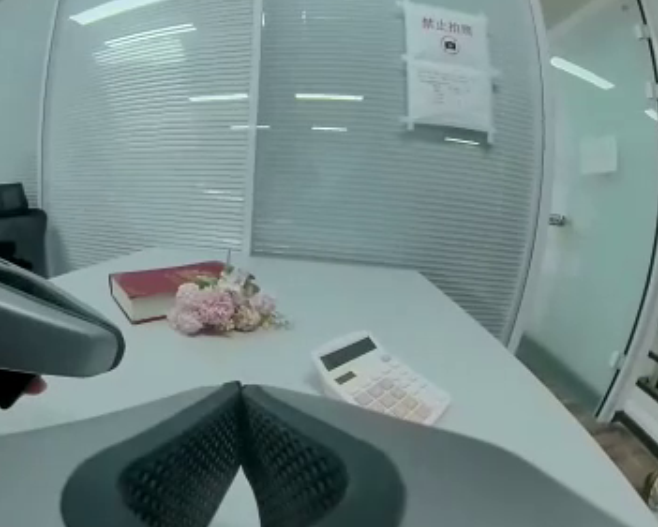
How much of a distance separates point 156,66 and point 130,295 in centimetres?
104.3

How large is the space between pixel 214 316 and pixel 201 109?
0.89 meters

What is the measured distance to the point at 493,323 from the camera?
119.7 centimetres

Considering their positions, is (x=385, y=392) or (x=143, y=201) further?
(x=143, y=201)

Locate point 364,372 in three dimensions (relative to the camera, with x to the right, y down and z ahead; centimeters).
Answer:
(4.8, 13.5, 35.8)

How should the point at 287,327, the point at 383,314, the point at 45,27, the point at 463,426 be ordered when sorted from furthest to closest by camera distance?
the point at 45,27
the point at 383,314
the point at 287,327
the point at 463,426

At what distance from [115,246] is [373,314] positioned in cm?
110.1

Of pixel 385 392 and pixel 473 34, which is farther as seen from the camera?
pixel 473 34

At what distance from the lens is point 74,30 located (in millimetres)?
755

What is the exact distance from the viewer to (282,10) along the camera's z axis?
0.86 metres

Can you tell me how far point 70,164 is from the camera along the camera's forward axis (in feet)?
2.97

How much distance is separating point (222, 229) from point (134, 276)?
55.5 cm

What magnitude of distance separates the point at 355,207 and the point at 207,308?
756 mm

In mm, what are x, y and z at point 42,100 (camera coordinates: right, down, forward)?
(-1360, -830, 798)

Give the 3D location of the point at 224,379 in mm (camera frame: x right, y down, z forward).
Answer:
(-127, 152, 333)

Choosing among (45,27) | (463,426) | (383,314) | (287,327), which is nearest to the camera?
(463,426)

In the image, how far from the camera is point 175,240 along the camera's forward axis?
3.338 ft

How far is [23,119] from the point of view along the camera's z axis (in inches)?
32.44

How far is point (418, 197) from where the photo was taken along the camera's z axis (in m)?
1.06

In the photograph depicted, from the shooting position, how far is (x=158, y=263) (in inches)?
30.64

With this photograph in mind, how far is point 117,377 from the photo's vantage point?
278 millimetres

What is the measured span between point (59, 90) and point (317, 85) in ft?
4.14

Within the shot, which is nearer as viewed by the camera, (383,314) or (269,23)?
(383,314)
